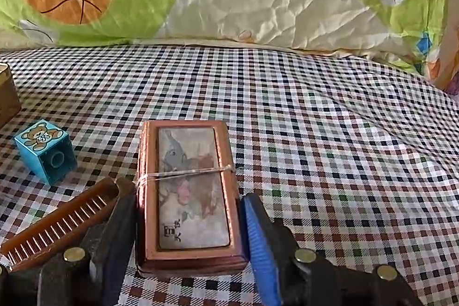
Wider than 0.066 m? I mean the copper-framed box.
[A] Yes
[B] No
[B]
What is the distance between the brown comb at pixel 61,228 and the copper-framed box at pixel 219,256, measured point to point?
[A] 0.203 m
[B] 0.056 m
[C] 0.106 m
[C]
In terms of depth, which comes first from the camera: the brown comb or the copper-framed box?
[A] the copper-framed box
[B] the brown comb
[A]
